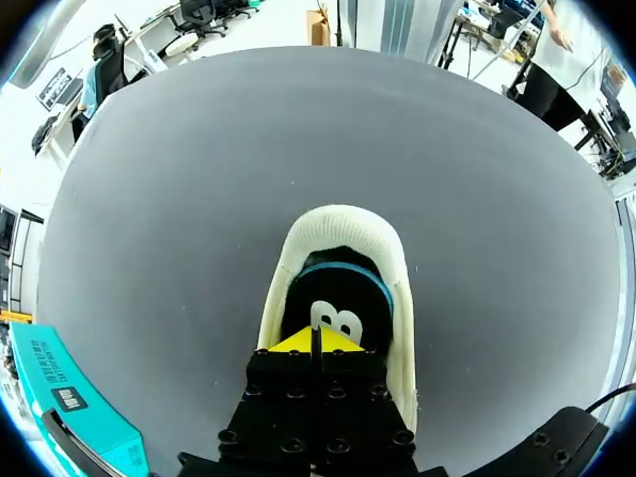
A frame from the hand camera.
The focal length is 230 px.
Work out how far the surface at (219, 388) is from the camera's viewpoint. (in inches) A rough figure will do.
6
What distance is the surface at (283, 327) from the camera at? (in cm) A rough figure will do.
11
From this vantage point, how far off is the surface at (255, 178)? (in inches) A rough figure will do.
9
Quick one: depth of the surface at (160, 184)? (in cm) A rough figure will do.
23
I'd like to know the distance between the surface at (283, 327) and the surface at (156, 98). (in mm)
486
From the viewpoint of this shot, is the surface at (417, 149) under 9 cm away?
No
